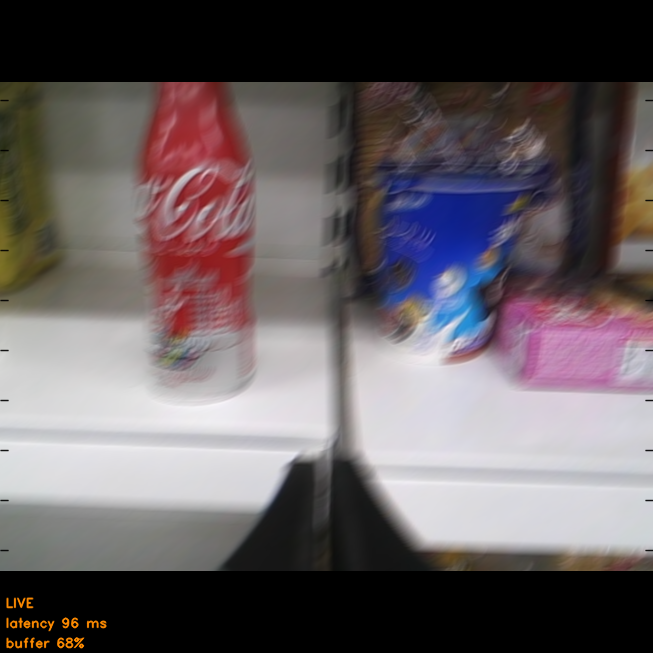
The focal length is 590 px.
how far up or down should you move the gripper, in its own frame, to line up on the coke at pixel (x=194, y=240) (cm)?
2.1 up
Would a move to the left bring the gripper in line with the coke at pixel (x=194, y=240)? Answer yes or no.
yes
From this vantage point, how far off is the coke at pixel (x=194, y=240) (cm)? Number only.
27.2
